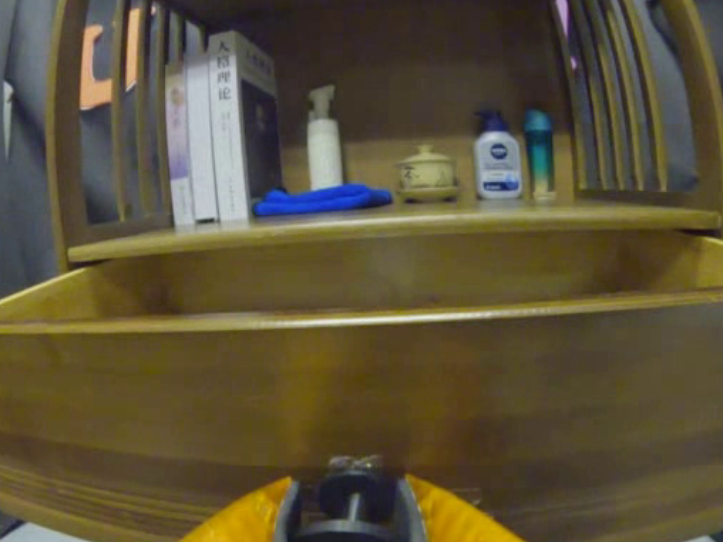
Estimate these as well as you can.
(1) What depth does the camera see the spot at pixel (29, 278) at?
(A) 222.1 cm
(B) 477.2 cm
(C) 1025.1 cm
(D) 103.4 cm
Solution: (D)
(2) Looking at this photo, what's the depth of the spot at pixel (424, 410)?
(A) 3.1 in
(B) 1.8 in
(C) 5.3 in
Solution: (C)
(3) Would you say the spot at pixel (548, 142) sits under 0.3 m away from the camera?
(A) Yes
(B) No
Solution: (B)
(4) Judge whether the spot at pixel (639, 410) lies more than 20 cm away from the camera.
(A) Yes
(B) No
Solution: (B)
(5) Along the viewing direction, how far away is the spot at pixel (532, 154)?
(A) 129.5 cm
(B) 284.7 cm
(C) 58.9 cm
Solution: (C)
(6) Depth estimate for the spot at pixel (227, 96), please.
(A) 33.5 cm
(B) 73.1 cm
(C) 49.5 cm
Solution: (C)
